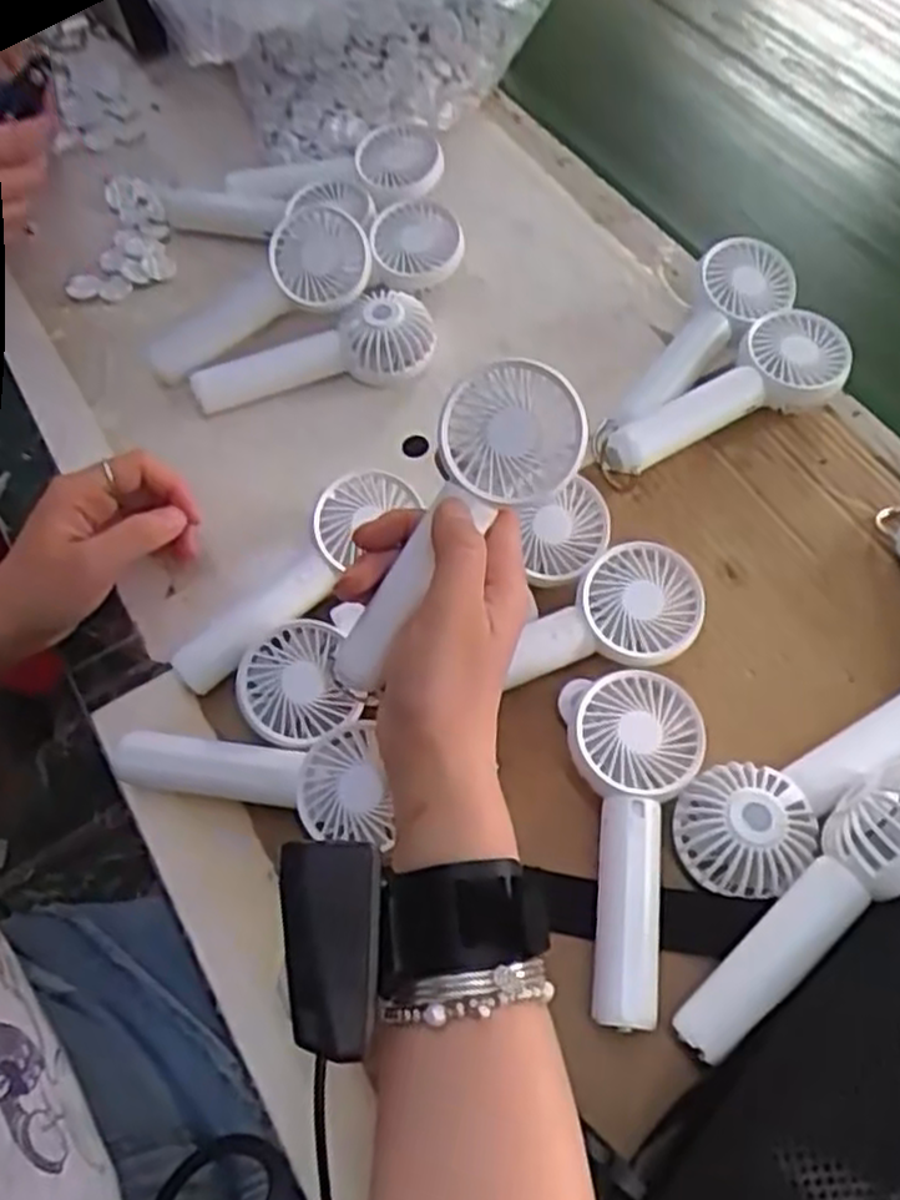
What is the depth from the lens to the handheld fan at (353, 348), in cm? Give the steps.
Edge pixels: (205, 415), (431, 315)
Actual span across the line of sight ≈ 14.5 cm
Span in pixels = √((431 - 205)² + (415 - 315)²) = 247 px
Focal length ≈ 900 px
Depth = focal length × actual span / span in pixels = 900 × 14.5 / 247 = 52.8 cm
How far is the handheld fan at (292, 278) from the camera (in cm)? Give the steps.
Edge pixels: (167, 384), (348, 214)
Actual span across the line of sight ≈ 14.7 cm
Span in pixels = √((348 - 167)² + (384 - 214)²) = 248 px
Depth = focal length × actual span / span in pixels = 900 × 14.7 / 248 = 53.3 cm
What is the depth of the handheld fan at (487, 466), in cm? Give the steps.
Edge pixels: (582, 405), (334, 669)
Actual span across the line of sight ≈ 14.8 cm
Span in pixels = √((582 - 334)² + (669 - 405)²) = 362 px
Depth = focal length × actual span / span in pixels = 900 × 14.8 / 362 = 36.8 cm
